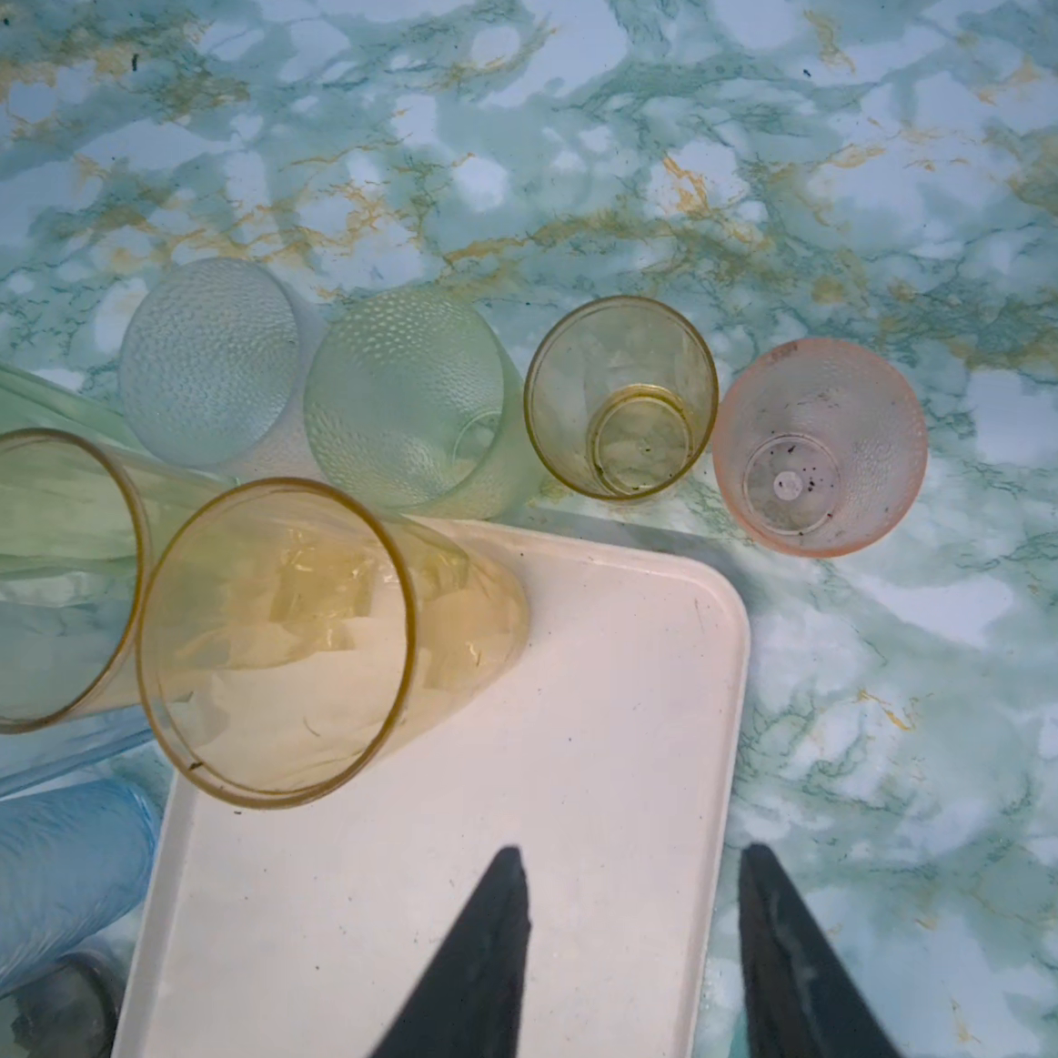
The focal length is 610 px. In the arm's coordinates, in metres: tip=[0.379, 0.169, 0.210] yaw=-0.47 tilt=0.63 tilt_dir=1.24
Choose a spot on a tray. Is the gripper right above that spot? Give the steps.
Tray: pixel (304, 903)
Going straight down, the gripper lands at: (660, 720)
Gap right in the image ~ -0.176 m
Gap up in the image ~ -0.086 m
Image right, in the arm's axes = (cos(yaw), sin(yaw)) = (cos(-0.47), sin(-0.47)) = (0.892, -0.453)
Image up, in the arm's axes = (-sin(yaw), cos(yaw)) = (0.453, 0.892)
Move = gap right * image right + gap up * image up = -0.176 * (0.892, -0.453) + (-0.086) * (0.453, 0.892) = (-0.196, 0.003) m
Target = tip + move = (0.379, 0.169) + (-0.196, 0.003) = (0.183, 0.172) m
Distance to move = sqrt((-0.196)**2 + 0.003**2) = 0.196 m
Lined up (within 0.02 m)? 0.196 >= 0.02, so no
